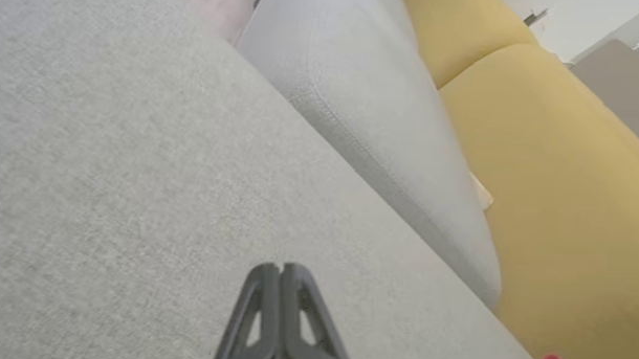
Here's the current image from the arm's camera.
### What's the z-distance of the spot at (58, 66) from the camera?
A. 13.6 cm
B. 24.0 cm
B

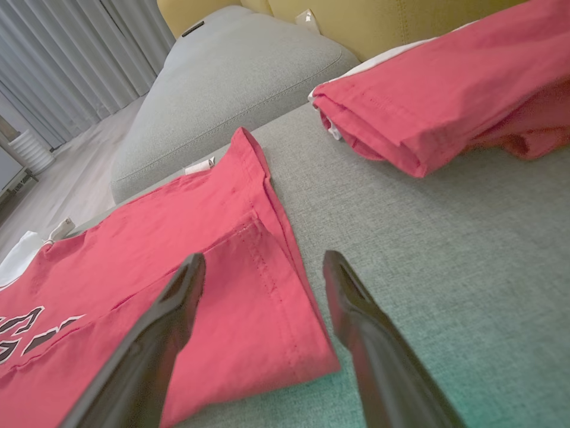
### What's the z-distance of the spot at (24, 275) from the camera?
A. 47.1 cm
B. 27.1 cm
B

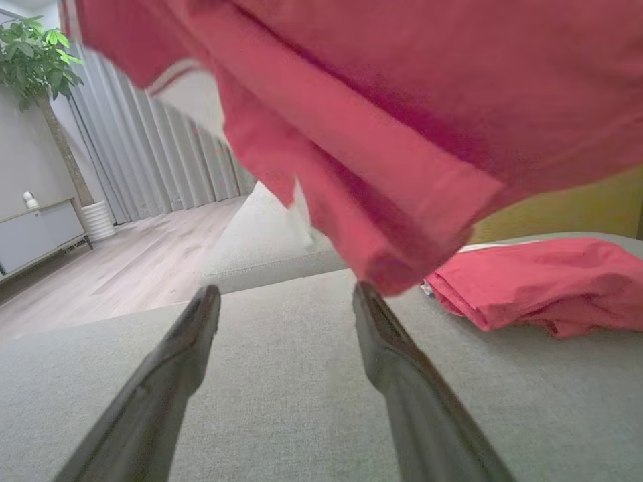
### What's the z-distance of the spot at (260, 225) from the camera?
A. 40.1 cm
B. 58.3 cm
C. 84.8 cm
C

